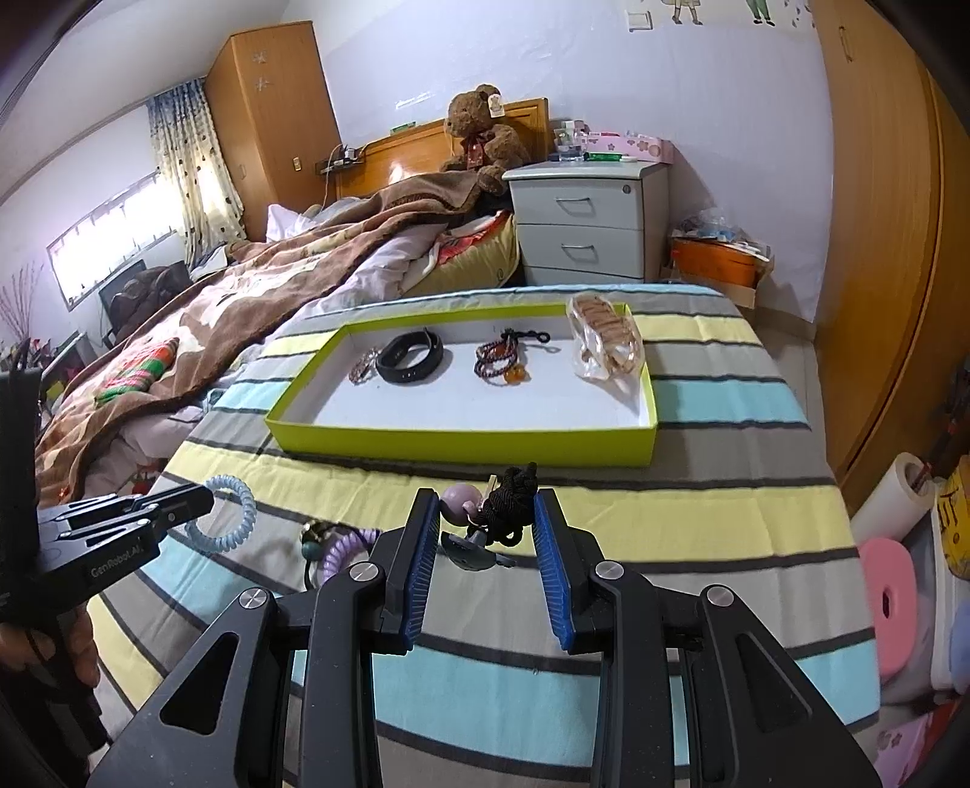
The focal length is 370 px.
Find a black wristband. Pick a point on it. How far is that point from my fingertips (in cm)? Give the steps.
Where the fingertips would meet: at (485, 510), depth ≈ 12.9 cm
Black wristband: at (385, 365), depth ≈ 31.9 cm
Forward = object depth − fingertip depth = 31.9 − 12.9 = 19.0 cm
Right of the fingertips ≈ -8.6 cm
Down from the fingertips ≈ -7.4 cm
Straight-line distance = √(forward² + right² + down²) = √(19.0² + (-8.6)² + (-7.4)²) = 22.1 cm
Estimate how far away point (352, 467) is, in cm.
24.9
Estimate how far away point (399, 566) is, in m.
0.07
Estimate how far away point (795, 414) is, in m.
0.20
